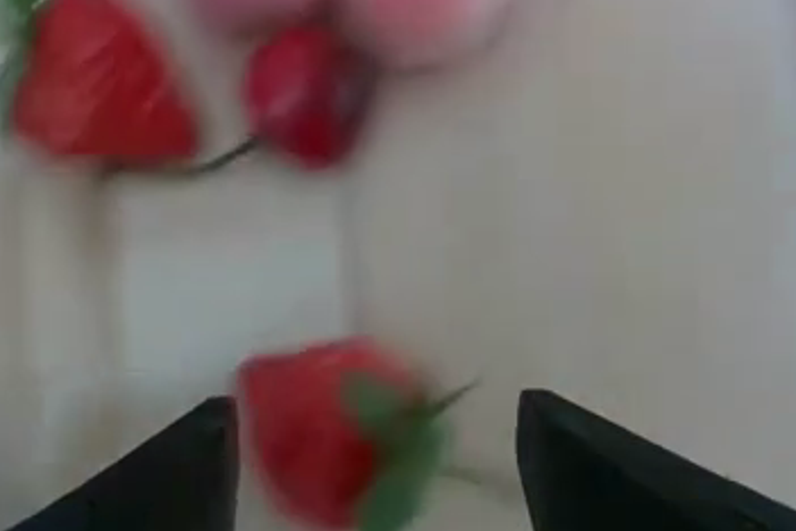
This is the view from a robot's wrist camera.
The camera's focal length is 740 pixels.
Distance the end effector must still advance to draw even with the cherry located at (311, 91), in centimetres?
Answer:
about 3.8 centimetres
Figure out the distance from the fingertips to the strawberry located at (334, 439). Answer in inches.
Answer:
about 0.8 inches
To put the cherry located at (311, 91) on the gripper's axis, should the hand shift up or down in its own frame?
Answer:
up
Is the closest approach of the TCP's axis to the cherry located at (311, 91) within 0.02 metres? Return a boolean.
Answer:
false
